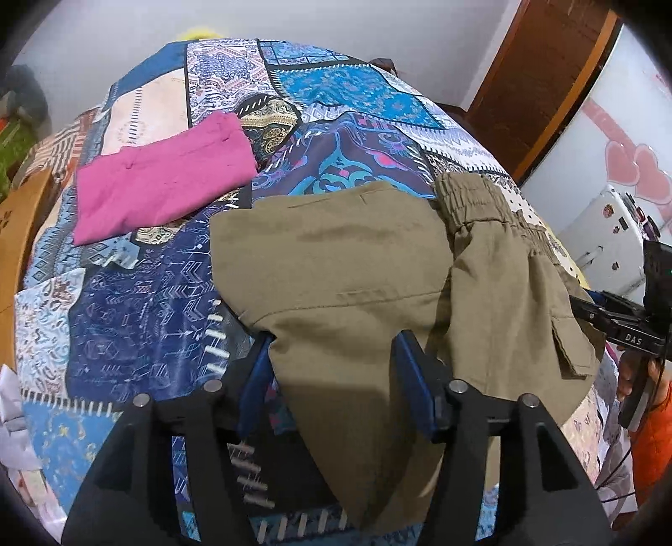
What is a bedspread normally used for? It is normally used to cover a bed.
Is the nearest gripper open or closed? The nearest gripper is open.
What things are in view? Patterned bedspread, pink folded cloth, olive-brown garment, black grippers, wooden door, heart decorations
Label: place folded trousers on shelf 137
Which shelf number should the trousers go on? The trousers should go on shelf 137.
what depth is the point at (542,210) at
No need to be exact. 1.07 m.
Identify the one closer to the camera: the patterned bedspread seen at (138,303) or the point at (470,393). The point at (470,393).
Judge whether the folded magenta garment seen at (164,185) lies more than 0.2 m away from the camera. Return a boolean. True
